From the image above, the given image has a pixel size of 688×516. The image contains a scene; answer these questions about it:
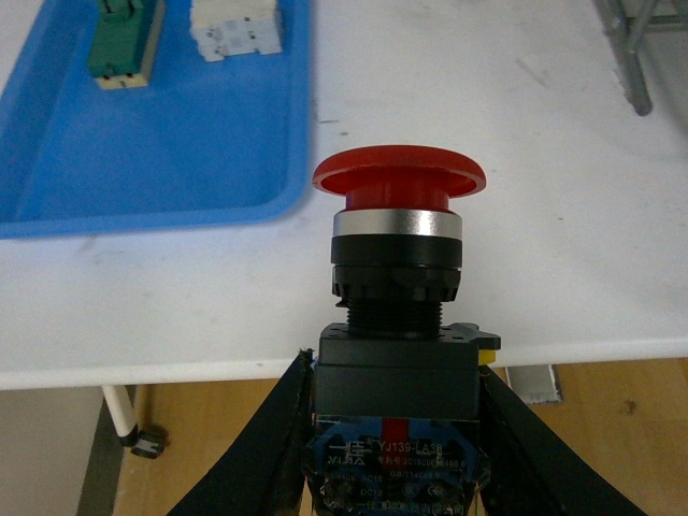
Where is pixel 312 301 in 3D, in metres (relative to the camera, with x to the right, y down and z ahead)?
(-0.022, 0.026, 0.306)

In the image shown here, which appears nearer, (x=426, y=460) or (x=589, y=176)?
(x=426, y=460)

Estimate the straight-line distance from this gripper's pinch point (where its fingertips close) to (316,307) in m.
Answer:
0.204

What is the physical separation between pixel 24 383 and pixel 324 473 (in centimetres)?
31.1

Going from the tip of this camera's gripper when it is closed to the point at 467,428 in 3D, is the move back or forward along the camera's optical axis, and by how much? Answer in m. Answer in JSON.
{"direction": "back", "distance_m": 0.024}

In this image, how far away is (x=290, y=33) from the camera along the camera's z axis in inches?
16.13

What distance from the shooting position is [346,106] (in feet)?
1.248

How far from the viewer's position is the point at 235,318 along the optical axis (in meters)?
0.304

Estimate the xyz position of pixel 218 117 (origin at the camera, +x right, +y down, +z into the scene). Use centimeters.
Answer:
(-11.1, -13.0, 37.9)

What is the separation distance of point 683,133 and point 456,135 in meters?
0.182

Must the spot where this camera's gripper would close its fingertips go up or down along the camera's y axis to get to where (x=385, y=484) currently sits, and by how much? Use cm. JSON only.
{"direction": "down", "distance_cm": 1.9}

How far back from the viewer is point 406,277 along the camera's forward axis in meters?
0.079

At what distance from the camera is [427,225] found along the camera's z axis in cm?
8.1

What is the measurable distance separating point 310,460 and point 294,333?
0.717 ft

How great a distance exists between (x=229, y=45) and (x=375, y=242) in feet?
1.292

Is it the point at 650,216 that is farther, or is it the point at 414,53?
the point at 414,53

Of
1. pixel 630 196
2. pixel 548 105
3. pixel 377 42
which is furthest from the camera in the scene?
pixel 377 42

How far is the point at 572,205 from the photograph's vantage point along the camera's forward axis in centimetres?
32.4

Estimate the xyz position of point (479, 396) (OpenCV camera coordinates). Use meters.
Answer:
(0.026, 0.025, 0.082)

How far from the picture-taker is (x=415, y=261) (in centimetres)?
8.0

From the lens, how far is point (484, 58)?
39.5cm

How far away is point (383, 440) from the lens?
78 millimetres

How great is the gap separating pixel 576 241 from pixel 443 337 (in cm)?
27.3

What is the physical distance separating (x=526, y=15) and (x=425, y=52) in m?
0.113

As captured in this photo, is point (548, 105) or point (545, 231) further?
point (548, 105)

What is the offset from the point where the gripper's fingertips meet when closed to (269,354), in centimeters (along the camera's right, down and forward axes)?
(-5.9, 4.0, 19.0)

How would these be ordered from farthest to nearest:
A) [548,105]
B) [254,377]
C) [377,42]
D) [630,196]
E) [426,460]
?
[377,42] → [548,105] → [630,196] → [254,377] → [426,460]
